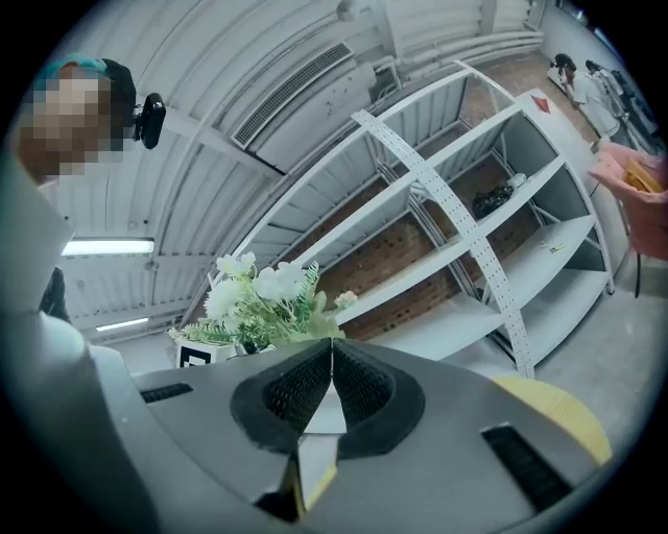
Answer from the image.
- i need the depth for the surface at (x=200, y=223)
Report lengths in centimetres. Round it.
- 177 centimetres.
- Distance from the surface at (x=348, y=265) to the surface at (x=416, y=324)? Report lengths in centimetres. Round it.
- 79 centimetres.
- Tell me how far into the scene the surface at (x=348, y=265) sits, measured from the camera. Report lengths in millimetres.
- 1487 millimetres.
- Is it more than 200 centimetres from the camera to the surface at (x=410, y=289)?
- No.
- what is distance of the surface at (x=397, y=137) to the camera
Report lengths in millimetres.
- 683 millimetres.
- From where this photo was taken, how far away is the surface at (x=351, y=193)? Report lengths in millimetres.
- 1378 millimetres.
